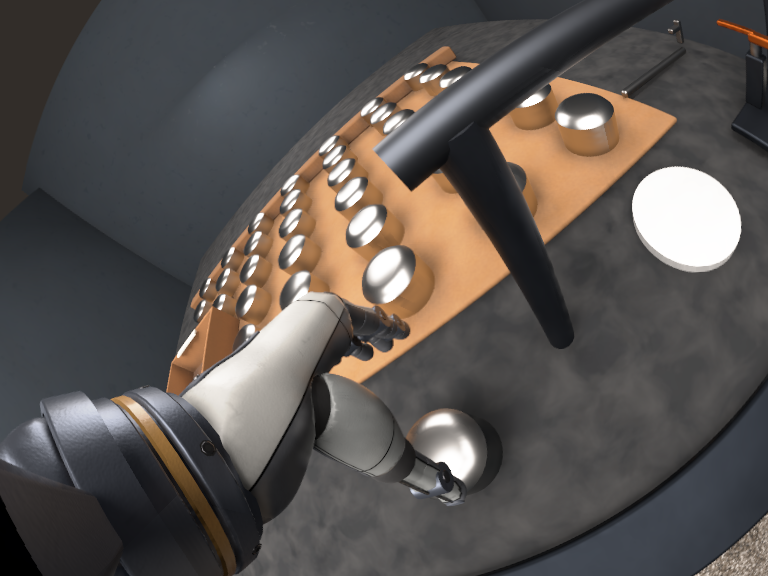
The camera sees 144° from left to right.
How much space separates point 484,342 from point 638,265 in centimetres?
19.4

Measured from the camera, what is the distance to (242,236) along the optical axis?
3.229 feet

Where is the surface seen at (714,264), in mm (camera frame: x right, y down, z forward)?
(321, -23, 171)

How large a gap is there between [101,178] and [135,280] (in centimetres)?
78.1

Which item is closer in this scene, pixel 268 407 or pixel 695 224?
pixel 268 407

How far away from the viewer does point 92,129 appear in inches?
44.39

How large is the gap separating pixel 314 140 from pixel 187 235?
1.302 m

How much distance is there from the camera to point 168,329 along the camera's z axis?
173.0 cm

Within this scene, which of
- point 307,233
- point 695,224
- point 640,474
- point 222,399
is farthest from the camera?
point 307,233

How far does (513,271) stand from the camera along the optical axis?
0.172 metres

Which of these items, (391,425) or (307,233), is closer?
(391,425)

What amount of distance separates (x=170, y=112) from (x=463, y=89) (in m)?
2.044

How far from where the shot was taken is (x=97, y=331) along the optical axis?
123.0 cm

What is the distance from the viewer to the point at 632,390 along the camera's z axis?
19.9 cm

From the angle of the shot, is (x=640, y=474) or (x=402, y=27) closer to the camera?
(x=640, y=474)

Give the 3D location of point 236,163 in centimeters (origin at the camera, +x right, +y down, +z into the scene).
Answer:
(-93.9, -79.2, 168.2)

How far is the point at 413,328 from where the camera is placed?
38.7 cm

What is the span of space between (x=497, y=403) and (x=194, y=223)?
86.77 inches

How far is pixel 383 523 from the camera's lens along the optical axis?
28.2cm

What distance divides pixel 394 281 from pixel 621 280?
26.0 centimetres

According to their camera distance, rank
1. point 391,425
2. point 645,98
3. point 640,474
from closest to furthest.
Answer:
1. point 391,425
2. point 640,474
3. point 645,98

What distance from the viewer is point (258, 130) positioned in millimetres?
1592

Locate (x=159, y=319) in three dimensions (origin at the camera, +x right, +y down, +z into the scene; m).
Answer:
(-1.547, 0.217, 1.707)
